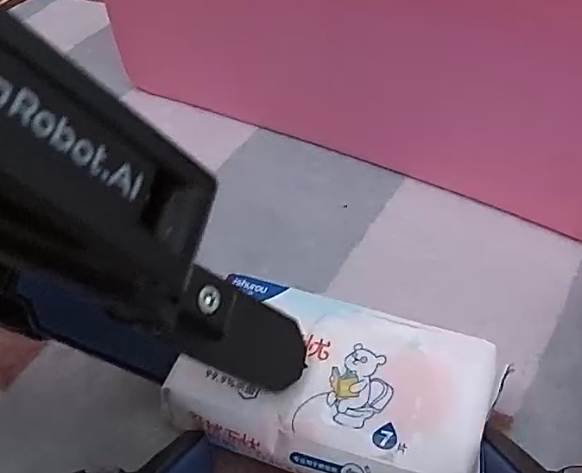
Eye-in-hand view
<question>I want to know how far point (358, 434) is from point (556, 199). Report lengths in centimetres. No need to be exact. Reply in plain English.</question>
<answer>I get 11 centimeters.</answer>
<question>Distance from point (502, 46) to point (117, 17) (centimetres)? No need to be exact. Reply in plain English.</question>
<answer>16 centimeters</answer>
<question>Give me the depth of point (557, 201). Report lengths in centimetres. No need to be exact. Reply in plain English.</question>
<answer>Estimated at 20 centimeters.</answer>
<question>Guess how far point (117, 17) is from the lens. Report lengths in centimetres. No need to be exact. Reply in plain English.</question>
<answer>Roughly 25 centimeters from the viewpoint.</answer>
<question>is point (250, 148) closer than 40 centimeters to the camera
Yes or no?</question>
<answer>yes</answer>
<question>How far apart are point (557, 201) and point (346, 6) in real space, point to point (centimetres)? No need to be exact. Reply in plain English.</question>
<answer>Roughly 9 centimeters.</answer>
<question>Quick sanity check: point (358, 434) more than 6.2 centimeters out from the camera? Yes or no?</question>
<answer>yes</answer>
